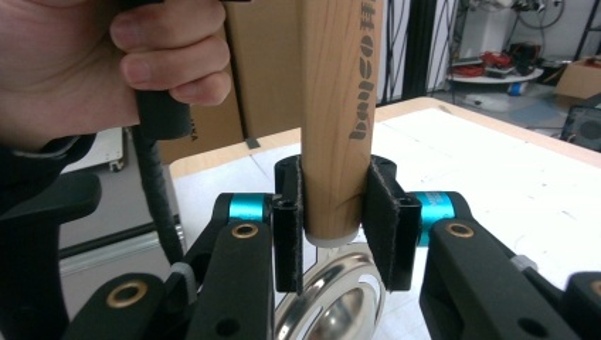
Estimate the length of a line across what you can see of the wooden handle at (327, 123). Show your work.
Real size ≈ 2.0 cm
Endpoints: (302, 123), (372, 123)
Size in the image = 372 - 302 = 70 px
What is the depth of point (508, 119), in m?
2.121
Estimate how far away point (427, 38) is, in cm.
133.0
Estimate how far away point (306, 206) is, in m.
0.097
